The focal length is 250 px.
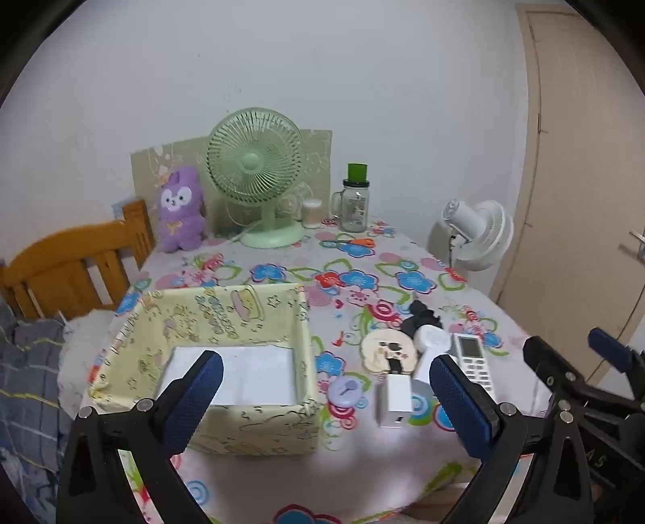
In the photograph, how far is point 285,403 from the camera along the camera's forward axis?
236mm

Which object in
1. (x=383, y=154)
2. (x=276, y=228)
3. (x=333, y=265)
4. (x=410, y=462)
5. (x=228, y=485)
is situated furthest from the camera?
(x=383, y=154)

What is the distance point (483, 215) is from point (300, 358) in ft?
2.900

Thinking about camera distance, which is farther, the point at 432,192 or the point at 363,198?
the point at 432,192

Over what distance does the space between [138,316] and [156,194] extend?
0.518 metres

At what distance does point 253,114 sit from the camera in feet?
1.270

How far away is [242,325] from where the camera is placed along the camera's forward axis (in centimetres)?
27.6

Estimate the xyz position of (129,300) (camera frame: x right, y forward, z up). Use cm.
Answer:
(-38.8, 37.8, -3.8)

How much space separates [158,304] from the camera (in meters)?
0.249

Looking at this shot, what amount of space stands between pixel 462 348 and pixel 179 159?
0.757m

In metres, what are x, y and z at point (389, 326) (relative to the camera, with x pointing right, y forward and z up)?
(0.094, 0.352, -0.066)

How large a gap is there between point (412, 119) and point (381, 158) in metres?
0.188

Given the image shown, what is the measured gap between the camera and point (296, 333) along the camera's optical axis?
248mm

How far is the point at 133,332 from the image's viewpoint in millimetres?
200

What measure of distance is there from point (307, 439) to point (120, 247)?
0.735m

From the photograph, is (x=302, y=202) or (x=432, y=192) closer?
(x=302, y=202)

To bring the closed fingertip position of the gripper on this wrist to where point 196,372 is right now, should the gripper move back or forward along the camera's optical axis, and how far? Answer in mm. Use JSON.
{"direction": "back", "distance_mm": 49}

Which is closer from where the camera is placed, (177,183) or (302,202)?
(177,183)

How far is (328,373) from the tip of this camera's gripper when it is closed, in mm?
168

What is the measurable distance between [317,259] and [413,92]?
669 mm

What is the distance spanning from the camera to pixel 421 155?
0.748 meters

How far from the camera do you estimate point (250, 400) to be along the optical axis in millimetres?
235

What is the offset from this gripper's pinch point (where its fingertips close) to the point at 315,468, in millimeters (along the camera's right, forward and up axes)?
(-8, 51, -138)

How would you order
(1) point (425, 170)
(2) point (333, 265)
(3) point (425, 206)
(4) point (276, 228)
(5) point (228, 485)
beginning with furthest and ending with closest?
(3) point (425, 206) → (1) point (425, 170) → (4) point (276, 228) → (2) point (333, 265) → (5) point (228, 485)

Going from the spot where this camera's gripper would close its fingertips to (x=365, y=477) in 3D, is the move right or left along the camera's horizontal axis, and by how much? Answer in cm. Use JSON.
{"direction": "right", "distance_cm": 3.7}

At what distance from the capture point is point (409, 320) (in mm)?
356

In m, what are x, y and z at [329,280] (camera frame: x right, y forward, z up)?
(0.008, 0.458, 0.002)
